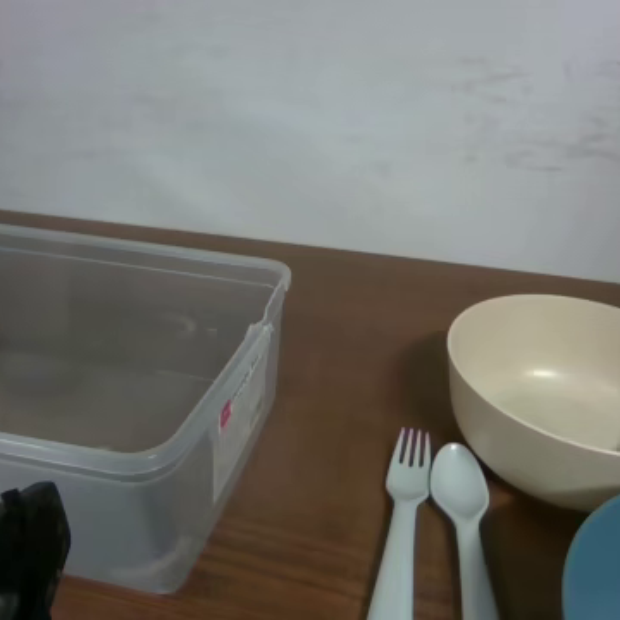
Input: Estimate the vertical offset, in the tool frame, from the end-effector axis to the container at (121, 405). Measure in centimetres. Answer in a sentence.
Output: In gripper coordinates, the vertical correction needed to align with the container at (121, 405) is 14.8 centimeters down.
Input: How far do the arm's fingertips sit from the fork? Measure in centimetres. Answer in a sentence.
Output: The fork is 26.1 centimeters away.
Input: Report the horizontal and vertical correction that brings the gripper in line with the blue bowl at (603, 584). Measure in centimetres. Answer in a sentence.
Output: That's 10.9 centimeters to the right and 12.6 centimeters down.
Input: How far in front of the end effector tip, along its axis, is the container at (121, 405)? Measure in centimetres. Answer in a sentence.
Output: It's 24.7 centimeters.
